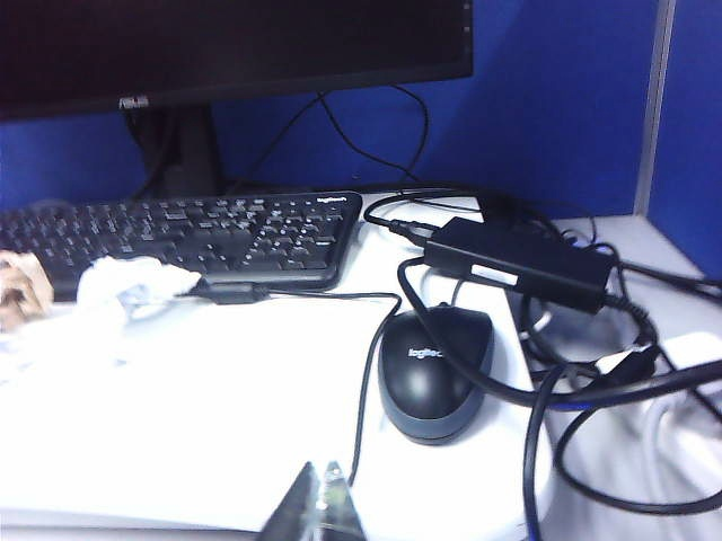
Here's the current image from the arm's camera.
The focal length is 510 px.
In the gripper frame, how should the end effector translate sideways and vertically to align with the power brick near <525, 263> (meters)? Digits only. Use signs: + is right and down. 0.117, 0.109
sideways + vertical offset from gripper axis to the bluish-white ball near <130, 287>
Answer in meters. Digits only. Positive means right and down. -0.172, 0.130
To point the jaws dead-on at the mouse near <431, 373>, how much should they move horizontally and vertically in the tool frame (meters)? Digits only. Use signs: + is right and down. 0.038, 0.096
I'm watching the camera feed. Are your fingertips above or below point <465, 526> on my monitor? above
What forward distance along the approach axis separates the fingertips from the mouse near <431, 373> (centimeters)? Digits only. 12.9
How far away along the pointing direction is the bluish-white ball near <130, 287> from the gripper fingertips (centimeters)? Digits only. 25.2
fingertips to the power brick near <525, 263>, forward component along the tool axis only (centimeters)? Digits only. 25.9
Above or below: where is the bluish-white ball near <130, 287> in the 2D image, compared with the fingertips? above
